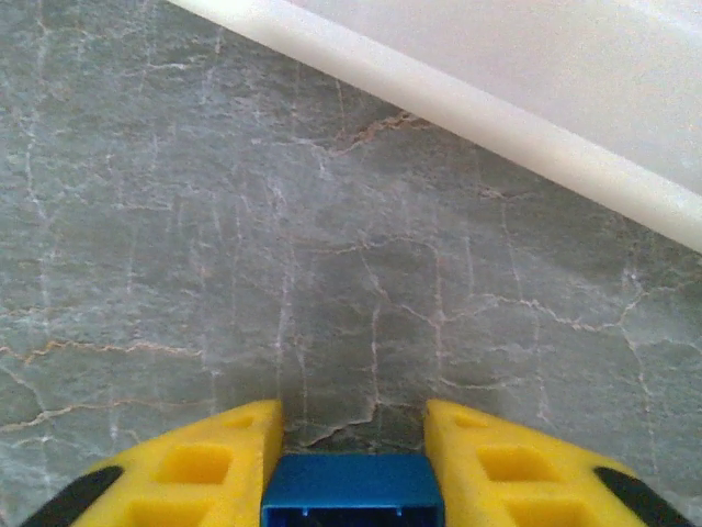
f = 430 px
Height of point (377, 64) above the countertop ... 1.3 inches
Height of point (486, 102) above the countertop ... 1.4 inches
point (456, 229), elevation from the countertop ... 0.0 inches
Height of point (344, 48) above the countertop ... 1.3 inches
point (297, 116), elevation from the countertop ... 0.0 inches
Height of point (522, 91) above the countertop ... 1.5 inches
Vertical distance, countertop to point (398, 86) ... 1.2 inches
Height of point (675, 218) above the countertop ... 1.2 inches
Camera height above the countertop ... 3.8 inches
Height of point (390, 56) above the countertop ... 1.4 inches
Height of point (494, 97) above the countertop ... 1.5 inches
